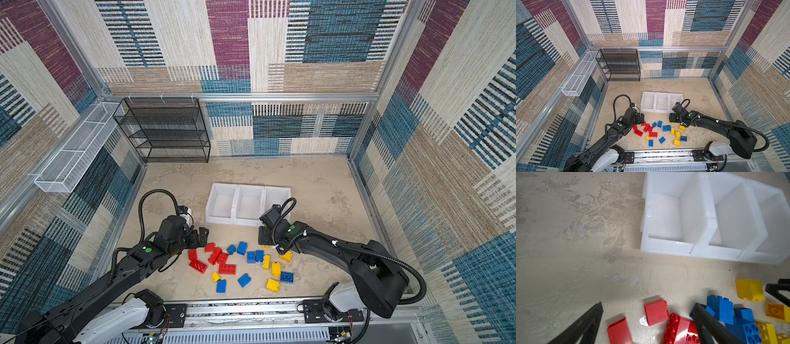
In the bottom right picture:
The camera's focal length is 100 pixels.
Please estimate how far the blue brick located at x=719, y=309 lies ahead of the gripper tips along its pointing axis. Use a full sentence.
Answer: In the pointing direction, the distance still to close between the jaws and the blue brick located at x=719, y=309 is 6.0 cm.
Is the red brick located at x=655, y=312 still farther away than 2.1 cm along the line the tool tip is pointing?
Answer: yep
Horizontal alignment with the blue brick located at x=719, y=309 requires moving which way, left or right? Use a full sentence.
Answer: From the hand's current position, the blue brick located at x=719, y=309 is to the right.
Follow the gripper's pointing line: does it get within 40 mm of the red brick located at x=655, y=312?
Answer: nope
